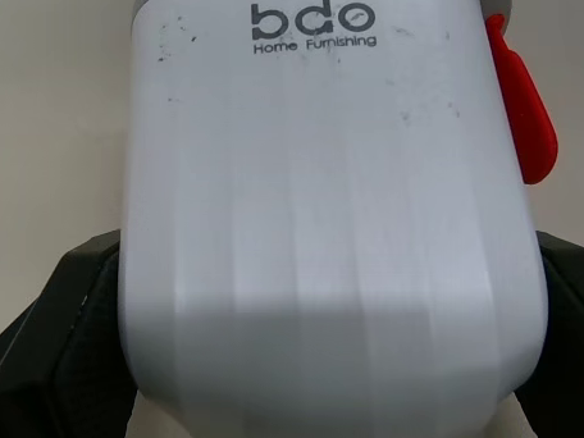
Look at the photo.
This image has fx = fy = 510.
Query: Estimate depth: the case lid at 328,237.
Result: Around 6.5 centimetres
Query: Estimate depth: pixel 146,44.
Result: Around 7.9 centimetres
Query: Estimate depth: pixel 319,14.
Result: Around 7.7 centimetres
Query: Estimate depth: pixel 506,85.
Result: Around 8.6 centimetres
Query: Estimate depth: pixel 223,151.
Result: Around 7.0 centimetres
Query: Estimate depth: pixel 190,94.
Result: Around 7.4 centimetres
